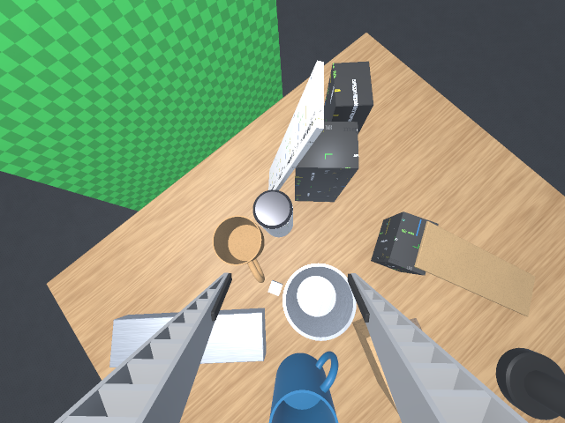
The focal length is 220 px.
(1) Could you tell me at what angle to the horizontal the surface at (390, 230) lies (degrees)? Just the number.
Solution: 90
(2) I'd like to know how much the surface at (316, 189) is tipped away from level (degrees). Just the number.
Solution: 90
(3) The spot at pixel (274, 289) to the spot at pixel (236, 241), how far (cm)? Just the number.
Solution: 11
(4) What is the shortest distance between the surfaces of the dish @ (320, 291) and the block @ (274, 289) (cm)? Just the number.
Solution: 2
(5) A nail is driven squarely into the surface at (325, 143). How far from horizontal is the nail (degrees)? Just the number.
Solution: 90
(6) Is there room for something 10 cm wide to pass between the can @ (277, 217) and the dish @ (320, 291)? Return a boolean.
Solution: False
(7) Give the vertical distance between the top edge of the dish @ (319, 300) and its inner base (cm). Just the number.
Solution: 4
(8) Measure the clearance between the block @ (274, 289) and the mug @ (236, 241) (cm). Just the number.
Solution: 2
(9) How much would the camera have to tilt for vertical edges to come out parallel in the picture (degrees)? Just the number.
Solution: 78
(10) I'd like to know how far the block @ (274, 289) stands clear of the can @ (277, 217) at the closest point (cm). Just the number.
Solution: 8
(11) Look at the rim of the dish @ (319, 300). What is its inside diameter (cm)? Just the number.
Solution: 10
